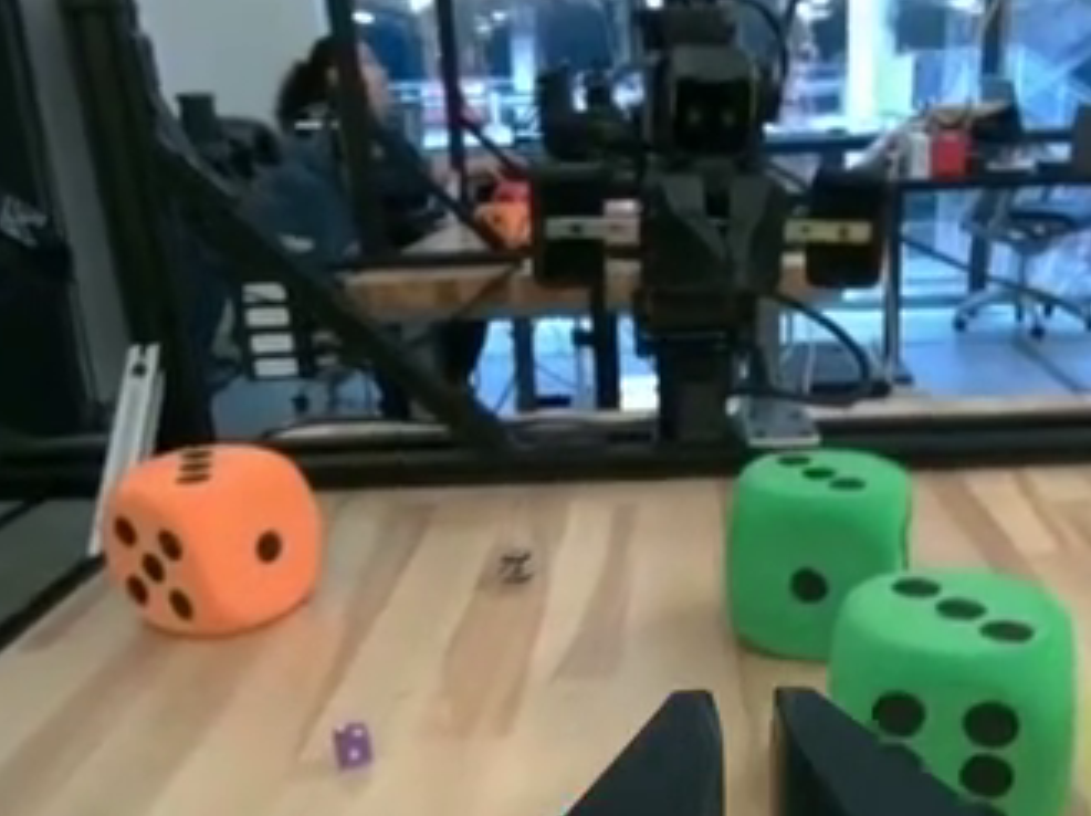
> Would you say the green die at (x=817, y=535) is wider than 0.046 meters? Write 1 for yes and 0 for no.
1
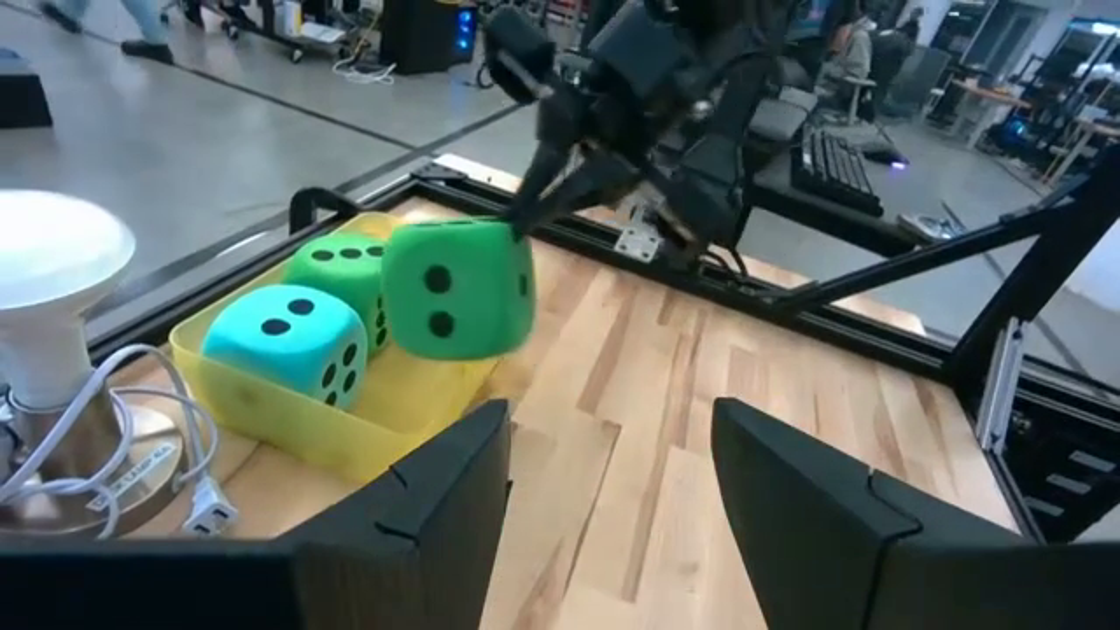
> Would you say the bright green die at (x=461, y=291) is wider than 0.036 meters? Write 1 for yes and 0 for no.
1
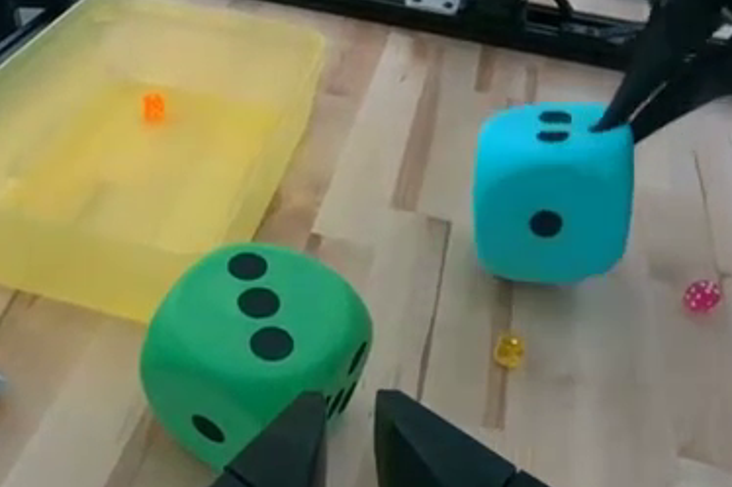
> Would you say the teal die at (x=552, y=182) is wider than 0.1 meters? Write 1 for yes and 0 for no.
0
